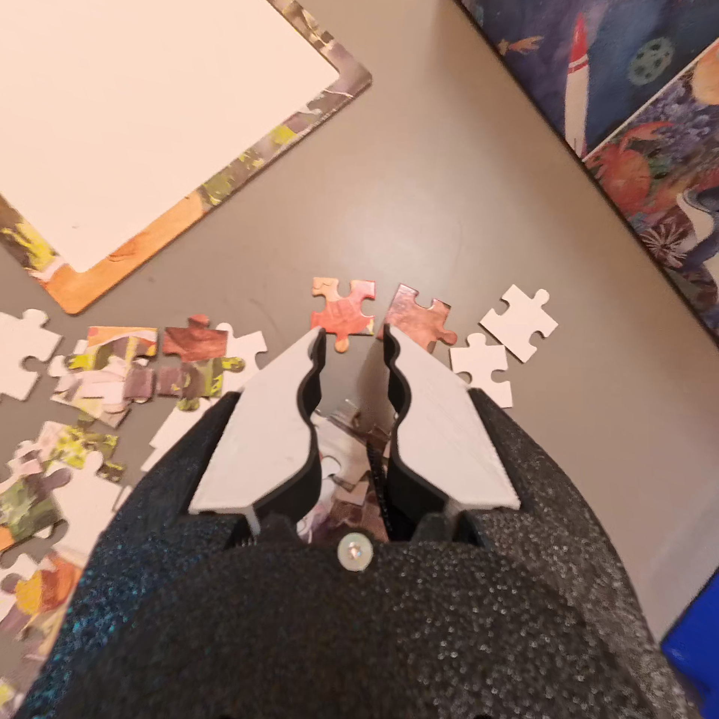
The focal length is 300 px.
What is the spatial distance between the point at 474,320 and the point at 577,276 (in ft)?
0.229

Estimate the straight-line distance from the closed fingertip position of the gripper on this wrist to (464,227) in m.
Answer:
0.091

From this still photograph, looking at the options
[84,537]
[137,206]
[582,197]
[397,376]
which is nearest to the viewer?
[397,376]

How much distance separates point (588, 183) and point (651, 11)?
0.231ft

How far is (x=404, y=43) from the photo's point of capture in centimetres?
18.8

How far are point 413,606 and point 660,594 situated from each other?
20.6 centimetres

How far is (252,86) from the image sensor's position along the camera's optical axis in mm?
176

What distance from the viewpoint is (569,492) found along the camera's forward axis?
0.212 ft

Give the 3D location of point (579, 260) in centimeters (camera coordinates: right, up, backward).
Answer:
(13.1, 5.9, -17.9)

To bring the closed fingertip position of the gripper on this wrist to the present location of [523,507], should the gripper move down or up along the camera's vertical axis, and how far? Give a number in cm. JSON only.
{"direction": "down", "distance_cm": 4.6}

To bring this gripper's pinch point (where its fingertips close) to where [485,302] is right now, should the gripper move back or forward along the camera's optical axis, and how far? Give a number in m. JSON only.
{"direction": "forward", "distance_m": 0.019}

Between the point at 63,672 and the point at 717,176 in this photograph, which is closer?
the point at 63,672

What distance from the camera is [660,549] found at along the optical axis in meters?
0.161

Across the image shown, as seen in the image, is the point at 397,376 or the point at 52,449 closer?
the point at 397,376

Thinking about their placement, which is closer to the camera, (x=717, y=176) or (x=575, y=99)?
(x=717, y=176)

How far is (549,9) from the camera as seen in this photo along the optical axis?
16.3 centimetres

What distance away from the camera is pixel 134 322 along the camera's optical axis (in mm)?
154

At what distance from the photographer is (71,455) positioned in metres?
0.142

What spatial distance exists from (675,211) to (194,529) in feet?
0.841

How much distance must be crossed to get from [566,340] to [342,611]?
182mm

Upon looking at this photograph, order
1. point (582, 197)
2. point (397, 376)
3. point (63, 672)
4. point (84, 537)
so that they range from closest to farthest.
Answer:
point (63, 672) < point (397, 376) < point (84, 537) < point (582, 197)

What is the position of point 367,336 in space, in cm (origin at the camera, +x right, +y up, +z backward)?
(0.4, 1.3, -16.2)

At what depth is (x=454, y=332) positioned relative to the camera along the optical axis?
0.550 ft

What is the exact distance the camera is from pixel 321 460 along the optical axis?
0.496ft

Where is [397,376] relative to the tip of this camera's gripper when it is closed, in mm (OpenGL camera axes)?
(13, -21, 52)

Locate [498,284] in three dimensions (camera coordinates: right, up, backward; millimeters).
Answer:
(80, 43, -173)

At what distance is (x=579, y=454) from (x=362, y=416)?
12.1 centimetres
